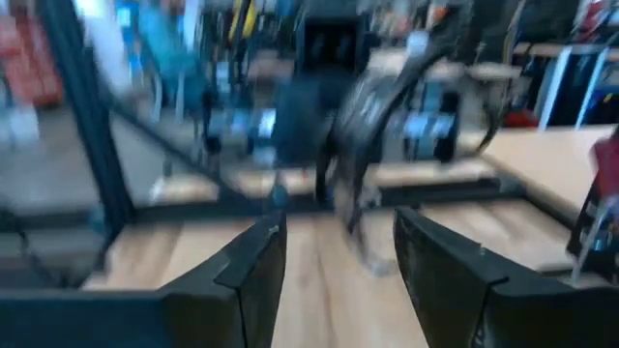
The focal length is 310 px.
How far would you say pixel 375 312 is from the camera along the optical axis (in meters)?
0.36

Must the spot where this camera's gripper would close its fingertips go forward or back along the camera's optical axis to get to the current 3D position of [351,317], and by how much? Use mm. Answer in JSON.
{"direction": "forward", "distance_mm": 249}

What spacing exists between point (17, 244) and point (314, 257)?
1.613 feet

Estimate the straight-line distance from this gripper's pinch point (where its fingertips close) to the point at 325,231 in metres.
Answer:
0.41

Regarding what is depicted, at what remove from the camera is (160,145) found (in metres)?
0.49

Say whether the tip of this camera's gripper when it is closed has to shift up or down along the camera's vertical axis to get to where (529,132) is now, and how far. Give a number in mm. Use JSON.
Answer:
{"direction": "up", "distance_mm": 140}

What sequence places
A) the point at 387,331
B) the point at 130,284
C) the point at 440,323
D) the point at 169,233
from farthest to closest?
the point at 169,233
the point at 130,284
the point at 387,331
the point at 440,323

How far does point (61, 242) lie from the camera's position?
20.23 inches

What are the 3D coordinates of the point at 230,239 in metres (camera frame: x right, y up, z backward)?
(-0.122, -0.105, -0.496)

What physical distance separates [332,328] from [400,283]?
11.4cm

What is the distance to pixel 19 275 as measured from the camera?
0.45m

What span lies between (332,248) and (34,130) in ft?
13.53

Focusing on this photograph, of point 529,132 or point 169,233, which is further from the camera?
point 529,132

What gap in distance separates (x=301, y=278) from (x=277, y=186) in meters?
0.21

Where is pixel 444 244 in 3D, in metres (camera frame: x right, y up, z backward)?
(0.034, -0.018, -0.078)

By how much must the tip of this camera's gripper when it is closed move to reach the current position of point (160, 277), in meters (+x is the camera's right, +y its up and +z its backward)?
(-0.209, -0.123, -0.310)

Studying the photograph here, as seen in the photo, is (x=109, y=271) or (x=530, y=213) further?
(x=530, y=213)

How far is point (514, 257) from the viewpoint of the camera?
448 mm

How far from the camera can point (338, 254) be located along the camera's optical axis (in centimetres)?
45.9

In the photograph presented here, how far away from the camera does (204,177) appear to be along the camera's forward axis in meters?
0.52

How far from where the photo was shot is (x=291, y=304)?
0.38 metres

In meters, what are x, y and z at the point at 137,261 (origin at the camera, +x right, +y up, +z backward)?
(-0.245, -0.128, -0.450)

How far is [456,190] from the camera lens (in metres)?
0.60

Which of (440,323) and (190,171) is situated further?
(190,171)

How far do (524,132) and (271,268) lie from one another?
1106 mm

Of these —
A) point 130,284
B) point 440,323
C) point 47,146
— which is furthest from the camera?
point 47,146

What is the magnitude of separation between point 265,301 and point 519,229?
1.841 feet
